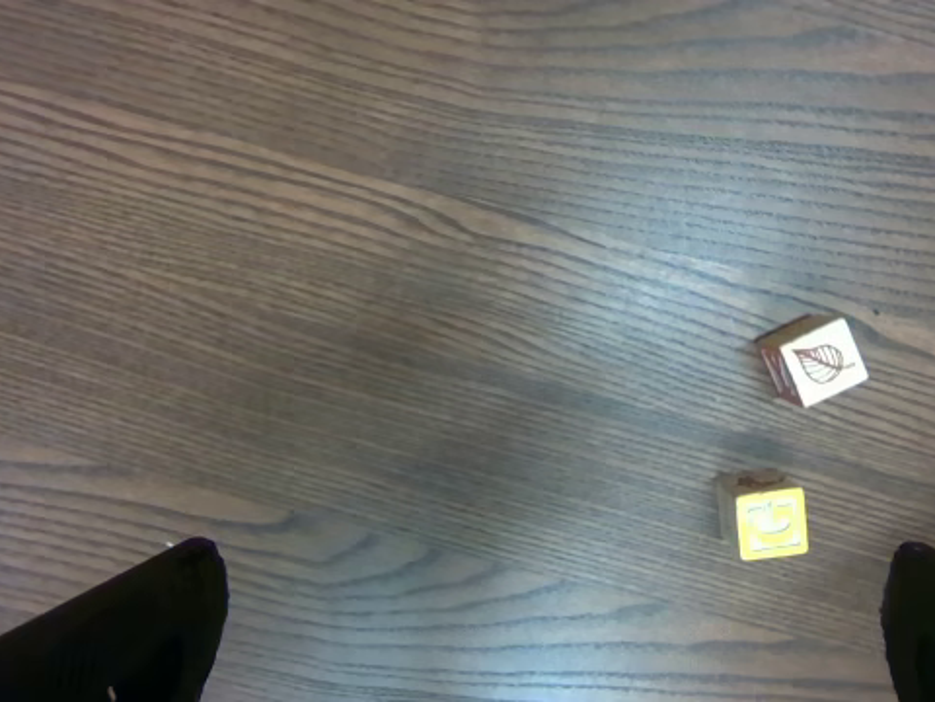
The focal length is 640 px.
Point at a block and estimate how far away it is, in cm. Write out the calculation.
Location: (809, 351)
Opposite edges: (772, 377), (854, 340)
Apparent size = √((854 - 772)² + (377 - 340)²) = 90 px
Real size ≈ 3.7 cm
Depth = focal length · real size / apparent size = 640 · 3.7 / 90 = 26.3 cm
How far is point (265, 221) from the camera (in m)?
0.29
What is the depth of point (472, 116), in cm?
28.7
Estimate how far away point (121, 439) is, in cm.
29.6
